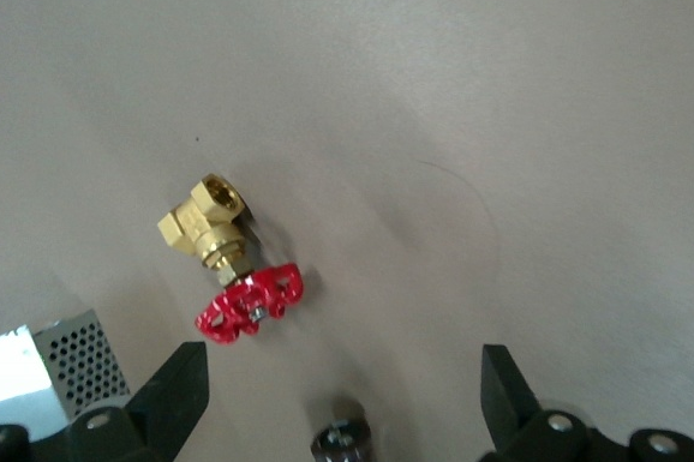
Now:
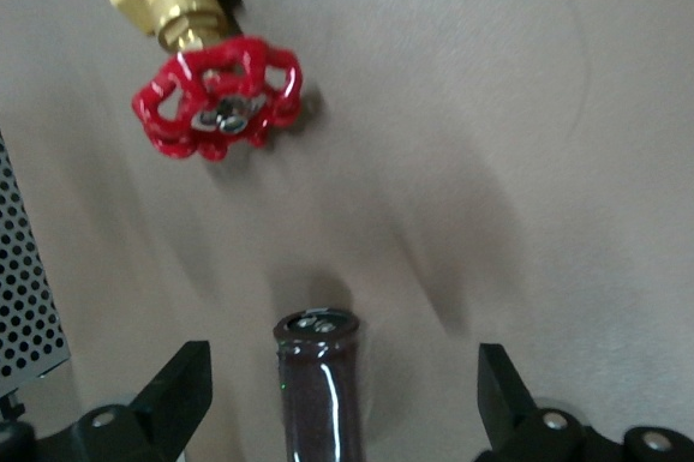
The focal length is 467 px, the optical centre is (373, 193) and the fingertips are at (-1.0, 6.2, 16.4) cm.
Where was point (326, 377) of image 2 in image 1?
out of view
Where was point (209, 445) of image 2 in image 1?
out of view
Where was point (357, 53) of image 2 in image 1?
[336, 241]
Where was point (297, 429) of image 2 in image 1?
out of view
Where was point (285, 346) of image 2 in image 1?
[319, 460]
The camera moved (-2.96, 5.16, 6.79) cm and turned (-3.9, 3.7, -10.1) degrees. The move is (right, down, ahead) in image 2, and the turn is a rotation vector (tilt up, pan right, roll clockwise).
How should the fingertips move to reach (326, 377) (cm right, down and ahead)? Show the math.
In image 1: out of view, so can't triangulate
Depth by eye ≈ 15.6 cm
Right of the camera = (x - centre x) × depth / focal length = (326 - 373) × 15.6 / 467 = -1.6 cm
Down from the camera = (y - centre y) × depth / focal length = (377 - 193) × 15.6 / 467 = 6.1 cm
Offset = (right, down, depth) - fingertips = (-1.6, 6.1, 15.6) - (-1.0, 6.2, 16.4) = (-0.6, -0.1, -0.8) cm
Between the fingers? yes
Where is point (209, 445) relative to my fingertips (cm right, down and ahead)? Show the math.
In image 1: out of view, so can't triangulate
Depth by eye ≈ 19.3 cm
Right of the camera ≈ -6.9 cm
Down from the camera ≈ 10.6 cm
Offset = (right, down, depth) - fingertips = (-6.9, 10.6, 19.3) - (-1.0, 6.2, 16.4) = (-5.9, 4.4, 2.9) cm
Between the fingers? no
